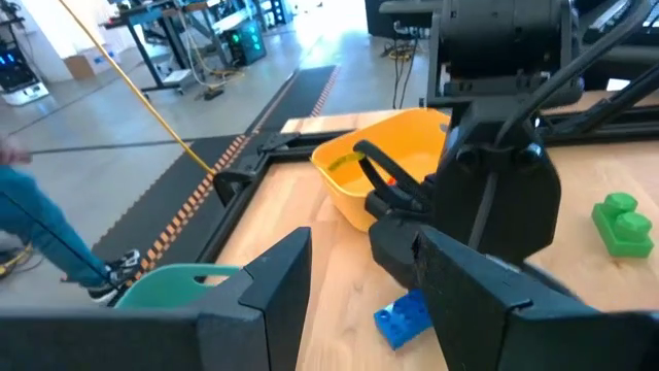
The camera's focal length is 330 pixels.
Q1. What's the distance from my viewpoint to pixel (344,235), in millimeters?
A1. ~440 millimeters

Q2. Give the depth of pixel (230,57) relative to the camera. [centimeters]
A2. ~451.6 centimeters

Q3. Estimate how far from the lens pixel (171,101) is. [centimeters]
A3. ~386.3 centimeters

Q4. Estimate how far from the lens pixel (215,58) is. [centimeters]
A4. ~457.9 centimeters

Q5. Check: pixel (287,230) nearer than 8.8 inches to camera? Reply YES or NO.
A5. NO

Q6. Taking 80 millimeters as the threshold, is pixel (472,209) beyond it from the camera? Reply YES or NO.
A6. YES

